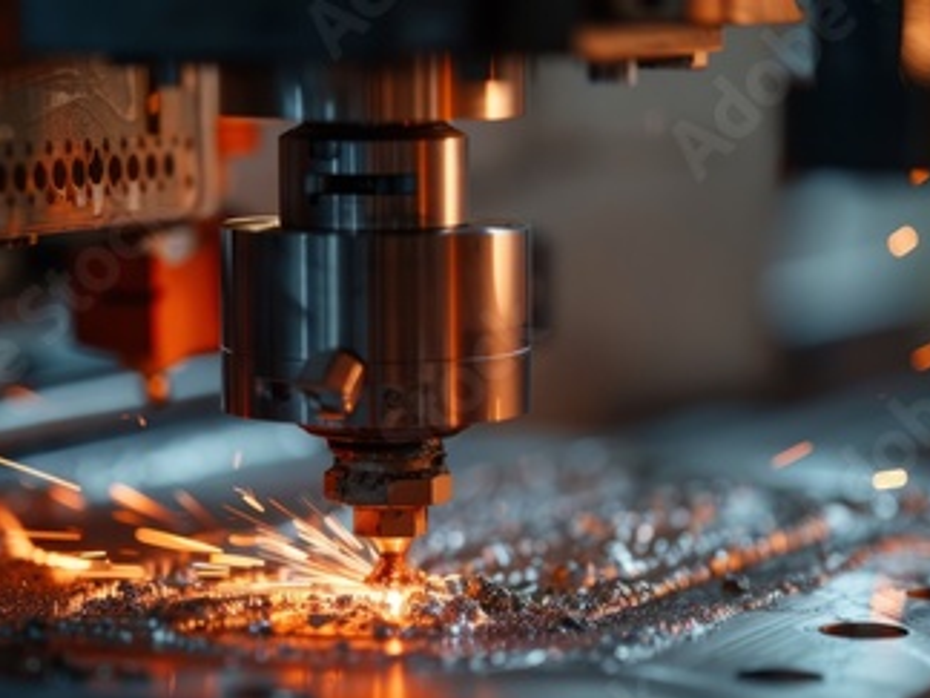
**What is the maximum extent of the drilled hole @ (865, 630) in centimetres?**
1.6 cm.

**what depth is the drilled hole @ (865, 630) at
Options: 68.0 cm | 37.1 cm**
68.0 cm

